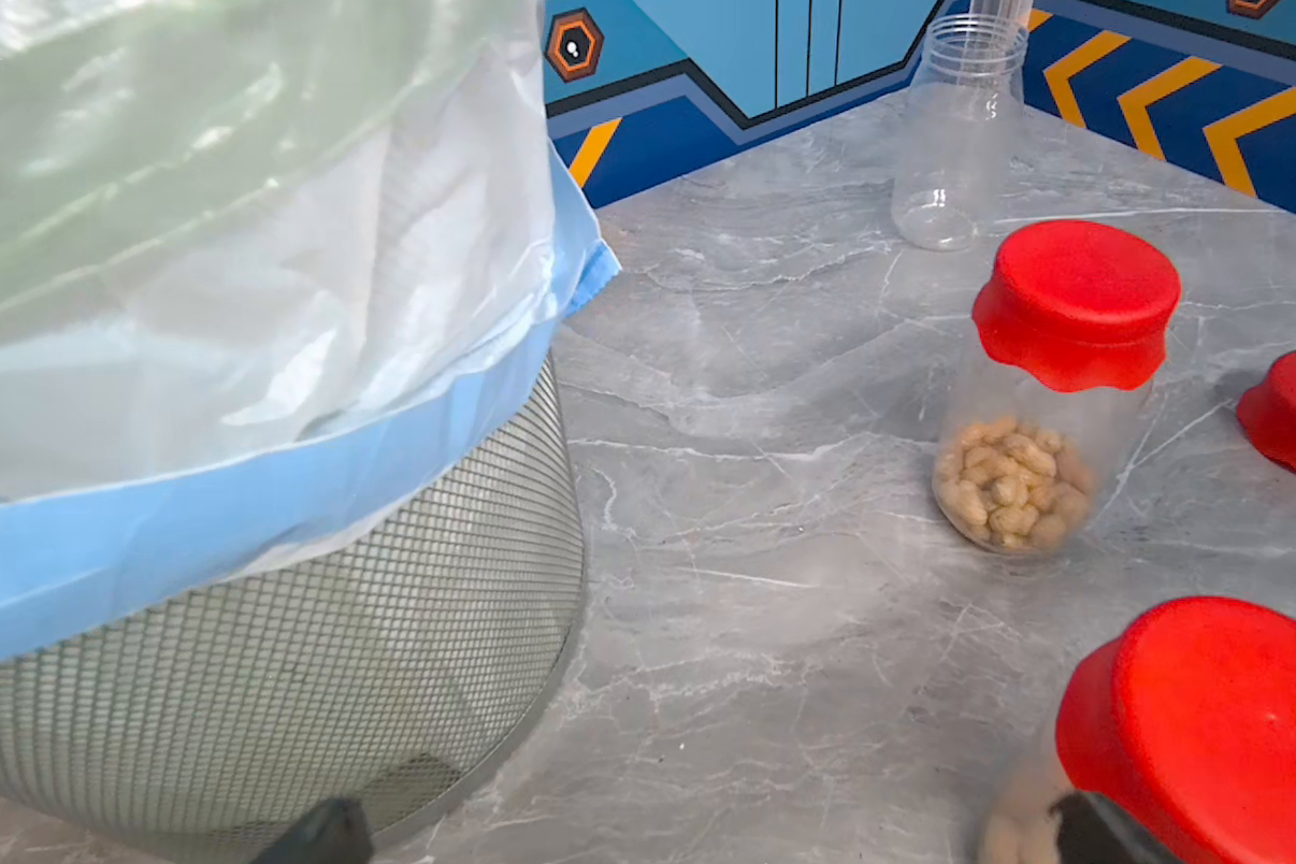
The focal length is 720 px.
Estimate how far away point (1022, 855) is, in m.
0.217
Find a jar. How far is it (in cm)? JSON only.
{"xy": [1051, 390], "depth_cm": 27.6}
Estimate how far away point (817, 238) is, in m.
0.540
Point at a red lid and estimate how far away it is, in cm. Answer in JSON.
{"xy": [1079, 296], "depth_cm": 26.2}
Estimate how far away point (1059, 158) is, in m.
0.605
